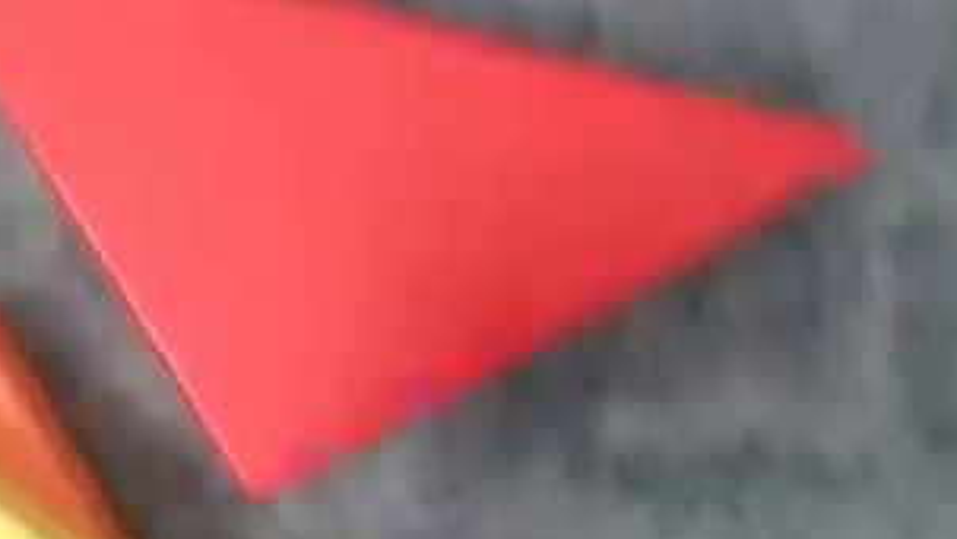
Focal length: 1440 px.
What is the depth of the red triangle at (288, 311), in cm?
13.9
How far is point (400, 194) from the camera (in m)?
0.14
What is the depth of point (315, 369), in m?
0.14
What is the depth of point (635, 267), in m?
0.14
